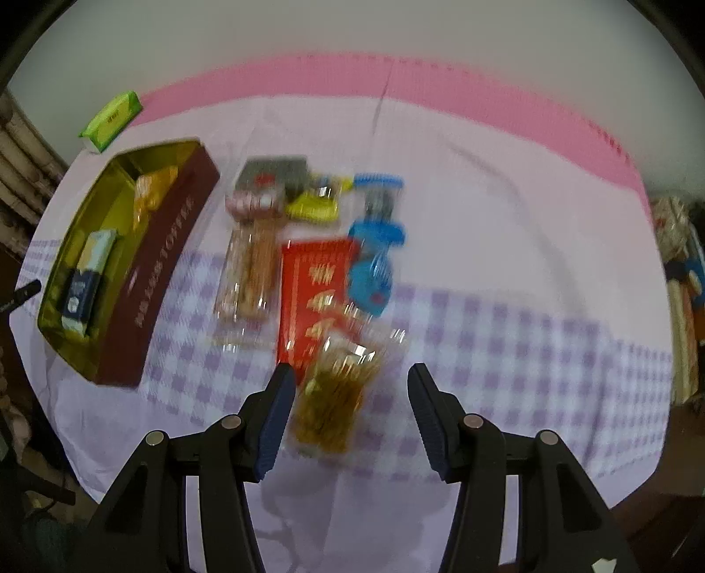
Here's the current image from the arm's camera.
[request] distance camera the checked tablecloth at (x=506, y=334)
(in centimetres)
[reply] 18 centimeters
[request] Can you measure the toffee tin at (x=162, y=273) to the blue-wrapped snack at (x=375, y=246) (centimetres)?
[reply] 18 centimeters
[request] Depth of the blue-wrapped snack at (x=375, y=246) from the viewer (centimetres)?
[reply] 18 centimeters
[request] whether the spot at pixel (x=435, y=114) is farther from the viewer than the spot at pixel (x=257, y=202)
[reply] Yep
